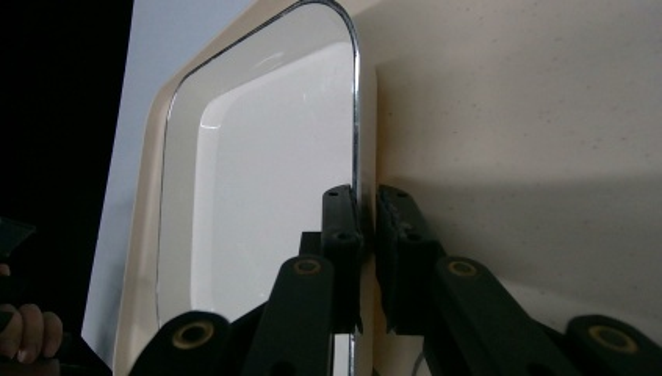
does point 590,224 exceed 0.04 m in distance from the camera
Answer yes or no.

yes

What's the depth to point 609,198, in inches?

Close to 3.0 in.

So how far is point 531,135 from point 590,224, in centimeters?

Estimated: 2.6 cm.

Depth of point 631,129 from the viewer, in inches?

It's about 3.0 in away.

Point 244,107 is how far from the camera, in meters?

Maybe 0.196 m.

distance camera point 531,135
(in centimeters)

I'd say 9.0 cm.

